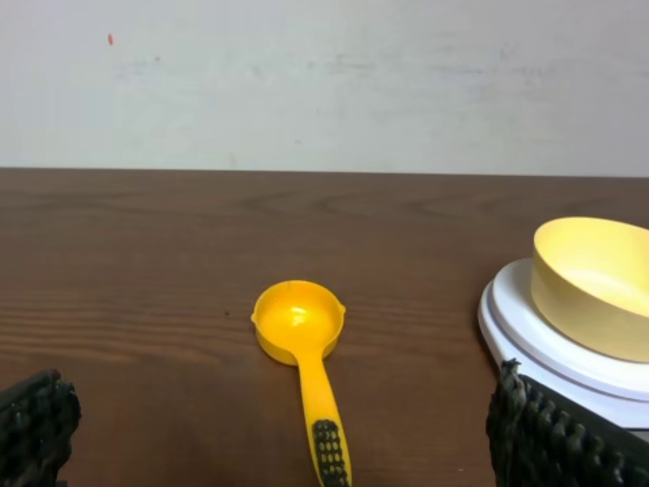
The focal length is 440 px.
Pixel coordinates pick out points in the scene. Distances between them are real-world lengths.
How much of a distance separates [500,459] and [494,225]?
448 millimetres

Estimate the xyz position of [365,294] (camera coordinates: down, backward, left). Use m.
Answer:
(0.045, -0.392, -0.035)

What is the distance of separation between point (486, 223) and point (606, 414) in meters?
0.269

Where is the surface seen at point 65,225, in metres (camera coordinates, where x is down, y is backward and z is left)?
(-0.020, -0.447, 0.278)

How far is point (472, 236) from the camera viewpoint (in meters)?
0.490

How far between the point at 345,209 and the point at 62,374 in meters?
0.337

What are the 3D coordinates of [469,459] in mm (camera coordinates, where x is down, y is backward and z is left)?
(128, -268, -86)

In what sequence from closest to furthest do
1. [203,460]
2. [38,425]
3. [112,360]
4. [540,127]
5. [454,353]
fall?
1. [38,425]
2. [203,460]
3. [112,360]
4. [454,353]
5. [540,127]

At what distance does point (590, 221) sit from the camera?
35.2 centimetres

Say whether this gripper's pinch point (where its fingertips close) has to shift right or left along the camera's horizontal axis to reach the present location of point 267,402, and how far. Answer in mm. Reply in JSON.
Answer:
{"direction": "left", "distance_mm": 29}

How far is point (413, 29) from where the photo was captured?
1.739 ft

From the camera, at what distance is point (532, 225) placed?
20.52 inches

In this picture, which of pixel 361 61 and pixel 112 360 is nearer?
pixel 112 360

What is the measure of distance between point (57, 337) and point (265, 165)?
0.364 meters

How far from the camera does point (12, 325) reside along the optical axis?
1.051 feet

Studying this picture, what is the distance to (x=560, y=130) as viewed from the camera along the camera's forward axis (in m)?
0.619

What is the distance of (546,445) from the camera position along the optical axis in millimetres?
83

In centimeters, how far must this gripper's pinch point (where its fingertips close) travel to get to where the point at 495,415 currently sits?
4.8

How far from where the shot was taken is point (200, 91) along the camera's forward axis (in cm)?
54.4

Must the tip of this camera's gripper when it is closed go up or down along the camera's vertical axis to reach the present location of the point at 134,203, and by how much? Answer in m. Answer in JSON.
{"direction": "up", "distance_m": 0.080}

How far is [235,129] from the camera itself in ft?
1.887

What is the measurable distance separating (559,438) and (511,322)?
25.6 centimetres

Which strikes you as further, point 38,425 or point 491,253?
point 491,253

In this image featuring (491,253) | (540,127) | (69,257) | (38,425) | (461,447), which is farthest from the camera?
(540,127)

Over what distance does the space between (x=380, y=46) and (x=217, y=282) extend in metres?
0.351

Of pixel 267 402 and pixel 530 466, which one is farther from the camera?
pixel 267 402

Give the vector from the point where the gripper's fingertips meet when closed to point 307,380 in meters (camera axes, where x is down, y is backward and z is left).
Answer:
(0.056, -0.193, 0.002)
